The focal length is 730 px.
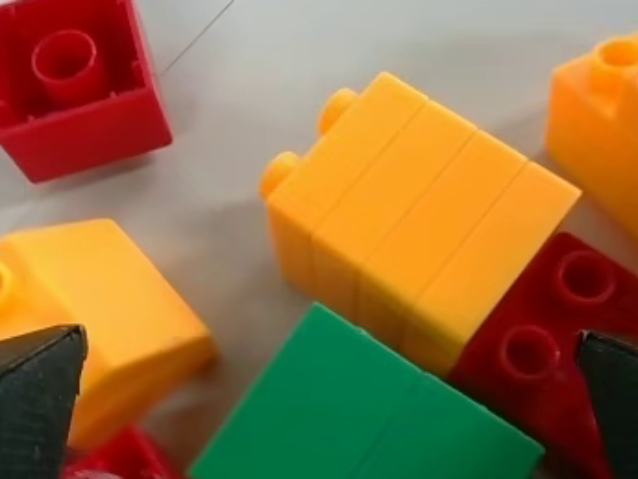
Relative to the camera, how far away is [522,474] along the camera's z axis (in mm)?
94

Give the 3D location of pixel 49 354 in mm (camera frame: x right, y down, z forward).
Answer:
(-32, 14, 85)

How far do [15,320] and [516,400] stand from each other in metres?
0.079

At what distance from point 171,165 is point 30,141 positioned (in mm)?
28

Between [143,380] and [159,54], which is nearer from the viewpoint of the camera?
[143,380]

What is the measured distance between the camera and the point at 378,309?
0.373ft

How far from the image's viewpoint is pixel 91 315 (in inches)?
4.42

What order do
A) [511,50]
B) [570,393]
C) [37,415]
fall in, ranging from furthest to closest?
[511,50] > [570,393] > [37,415]

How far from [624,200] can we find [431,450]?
62 millimetres

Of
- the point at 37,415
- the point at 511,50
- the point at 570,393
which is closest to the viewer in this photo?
the point at 37,415

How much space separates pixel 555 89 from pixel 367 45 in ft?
0.141

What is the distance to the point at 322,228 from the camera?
0.114m

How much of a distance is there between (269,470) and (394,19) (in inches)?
4.16

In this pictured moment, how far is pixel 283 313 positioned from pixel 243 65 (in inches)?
2.32

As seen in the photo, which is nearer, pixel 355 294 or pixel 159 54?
pixel 355 294

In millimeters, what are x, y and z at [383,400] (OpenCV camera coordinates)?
(9, 22, 100)

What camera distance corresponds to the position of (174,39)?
16.6 cm

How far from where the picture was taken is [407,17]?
16.3cm

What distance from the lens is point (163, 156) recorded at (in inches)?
5.97

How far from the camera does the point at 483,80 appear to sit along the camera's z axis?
151 mm

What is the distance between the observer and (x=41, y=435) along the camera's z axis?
0.080 meters

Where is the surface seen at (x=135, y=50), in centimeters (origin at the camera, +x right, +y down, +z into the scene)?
(-3.8, -3.9, 15.3)

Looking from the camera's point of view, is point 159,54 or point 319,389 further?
point 159,54
